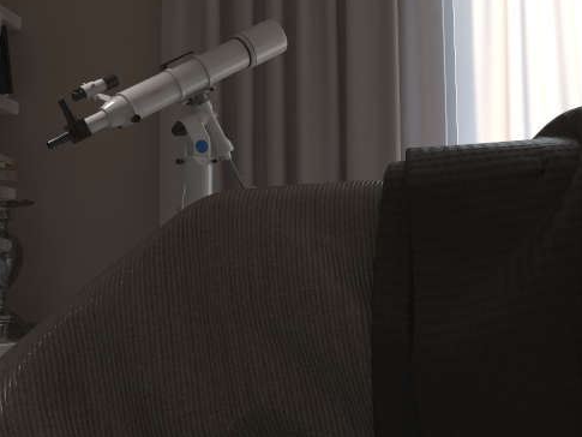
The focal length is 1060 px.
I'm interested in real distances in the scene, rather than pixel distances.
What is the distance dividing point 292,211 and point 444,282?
0.13 m

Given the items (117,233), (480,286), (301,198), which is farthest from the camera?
(117,233)

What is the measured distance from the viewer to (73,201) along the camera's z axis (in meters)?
4.15

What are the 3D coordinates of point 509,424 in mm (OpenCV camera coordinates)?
(119, 113, 578)

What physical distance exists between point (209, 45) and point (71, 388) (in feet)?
11.0

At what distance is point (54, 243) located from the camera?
13.6ft

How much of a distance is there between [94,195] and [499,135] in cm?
152

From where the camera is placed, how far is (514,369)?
585 mm

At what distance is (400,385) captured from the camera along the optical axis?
615 mm

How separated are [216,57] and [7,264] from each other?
1085 mm

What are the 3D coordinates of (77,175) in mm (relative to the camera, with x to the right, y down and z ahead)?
(-777, -166, 4159)

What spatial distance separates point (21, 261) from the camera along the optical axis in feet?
12.8

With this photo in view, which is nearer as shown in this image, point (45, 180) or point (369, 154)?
point (369, 154)

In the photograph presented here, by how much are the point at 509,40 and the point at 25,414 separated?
3.46m

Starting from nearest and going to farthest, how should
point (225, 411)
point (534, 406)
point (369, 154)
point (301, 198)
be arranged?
point (534, 406), point (225, 411), point (301, 198), point (369, 154)

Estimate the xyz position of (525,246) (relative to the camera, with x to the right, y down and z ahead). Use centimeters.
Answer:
(14, 2, 63)

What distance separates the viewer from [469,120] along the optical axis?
3.88 m

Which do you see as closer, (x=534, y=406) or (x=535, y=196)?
(x=534, y=406)

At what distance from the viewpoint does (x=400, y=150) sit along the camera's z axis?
3770 mm

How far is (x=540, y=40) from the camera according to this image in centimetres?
384

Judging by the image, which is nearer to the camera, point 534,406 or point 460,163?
point 534,406

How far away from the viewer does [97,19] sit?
4.19 metres

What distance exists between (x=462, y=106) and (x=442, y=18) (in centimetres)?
34
